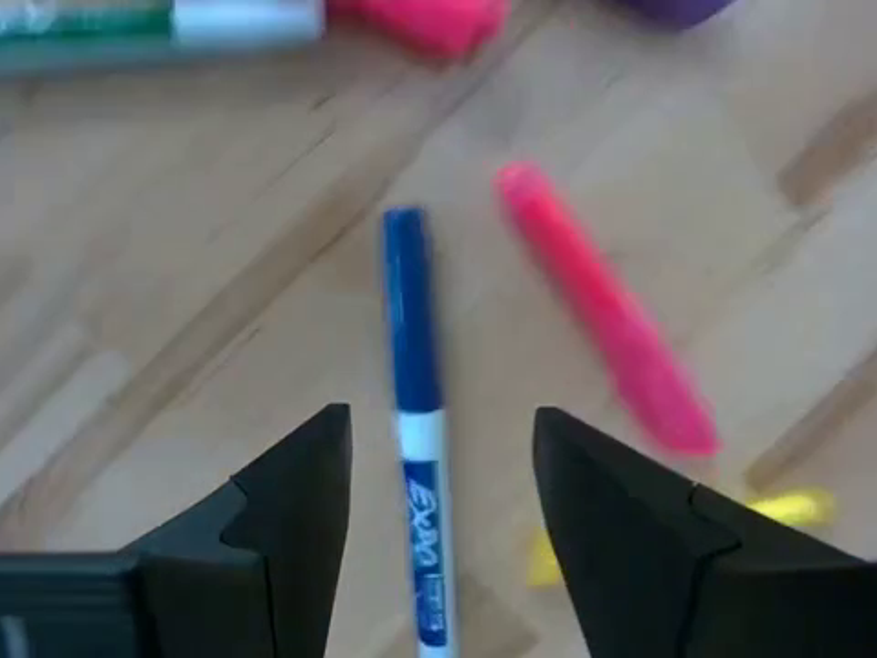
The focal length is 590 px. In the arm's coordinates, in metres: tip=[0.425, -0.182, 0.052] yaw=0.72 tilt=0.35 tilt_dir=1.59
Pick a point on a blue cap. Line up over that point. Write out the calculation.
Blue cap: pixel (412, 403)
Going straight down, the gripper lands at: (416, 407)
Gap right in the image ≈ -0.002 m
Gap up in the image ≈ 0.001 m
Image right, in the arm's axes = (cos(yaw), sin(yaw)) = (cos(0.72), sin(0.72)) = (0.752, 0.659)
Image up, in the arm's axes = (-sin(yaw), cos(yaw)) = (-0.659, 0.752)
Move = gap right · image right + gap up · image up = -0.002 · (0.752, 0.659) + 0.001 · (-0.659, 0.752) = (-0.002, -0.001) m
Goal = tip + move = (0.425, -0.182) + (-0.002, -0.001) = (0.423, -0.183) m
Distance to move = √((-0.002)² + (-0.001)²) = 0.002 m
Already lined up (within 0.02 m)? 0.002 < 0.02, so yes
